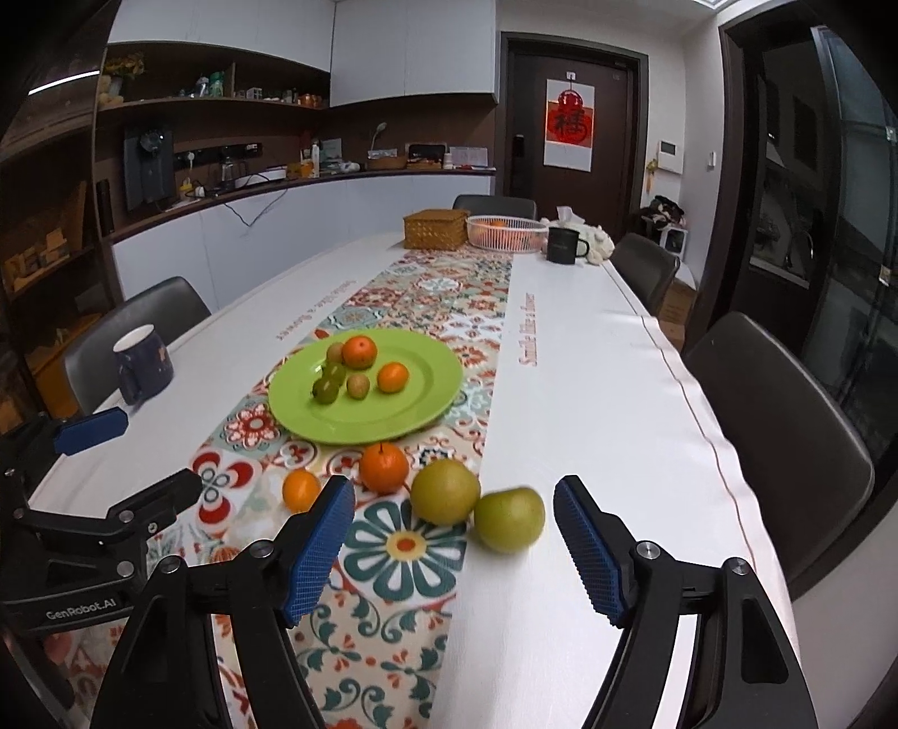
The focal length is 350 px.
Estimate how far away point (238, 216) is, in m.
1.075
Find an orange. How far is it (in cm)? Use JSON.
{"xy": [381, 464], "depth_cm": 25.8}
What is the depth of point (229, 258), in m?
1.096
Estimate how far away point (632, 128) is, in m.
1.635
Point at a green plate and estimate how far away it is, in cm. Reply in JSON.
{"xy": [347, 421], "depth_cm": 33.4}
